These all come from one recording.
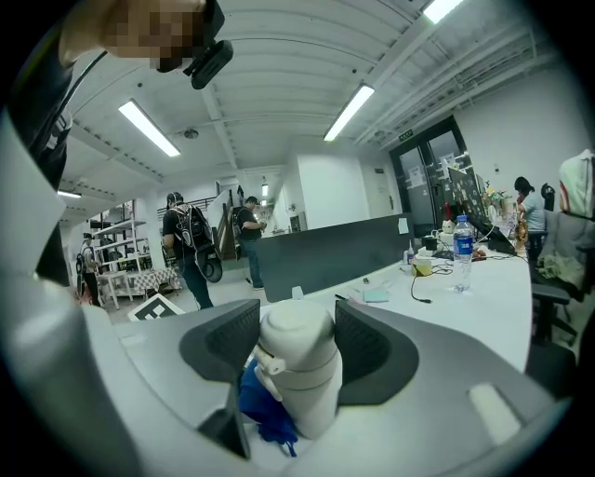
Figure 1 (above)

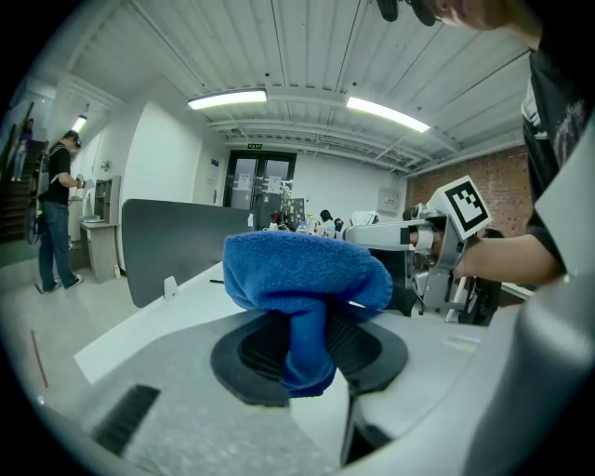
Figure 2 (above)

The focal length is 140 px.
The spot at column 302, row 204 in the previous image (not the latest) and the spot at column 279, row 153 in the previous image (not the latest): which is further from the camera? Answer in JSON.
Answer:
{"estimate": "spot at column 279, row 153 in the previous image (not the latest)"}
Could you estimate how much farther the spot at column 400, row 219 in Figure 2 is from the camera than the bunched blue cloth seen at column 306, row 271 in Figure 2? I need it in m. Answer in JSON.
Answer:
{"estimate_m": 3.44}
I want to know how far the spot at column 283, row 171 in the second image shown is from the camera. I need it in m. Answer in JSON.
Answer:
{"estimate_m": 3.63}
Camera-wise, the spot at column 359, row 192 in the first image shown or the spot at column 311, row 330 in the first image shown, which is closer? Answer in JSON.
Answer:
{"estimate": "spot at column 311, row 330 in the first image shown"}
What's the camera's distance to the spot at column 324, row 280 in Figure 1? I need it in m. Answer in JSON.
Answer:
{"estimate_m": 0.53}
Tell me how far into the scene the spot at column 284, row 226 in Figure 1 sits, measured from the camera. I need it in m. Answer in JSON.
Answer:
{"estimate_m": 4.00}
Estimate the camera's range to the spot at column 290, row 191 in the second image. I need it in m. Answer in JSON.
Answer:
{"estimate_m": 3.61}
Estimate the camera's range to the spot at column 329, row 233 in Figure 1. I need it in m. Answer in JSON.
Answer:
{"estimate_m": 0.53}
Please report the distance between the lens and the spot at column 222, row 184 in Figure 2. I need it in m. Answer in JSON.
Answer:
{"estimate_m": 3.45}
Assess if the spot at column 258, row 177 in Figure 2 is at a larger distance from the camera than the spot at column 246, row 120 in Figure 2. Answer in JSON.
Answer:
{"estimate": true}
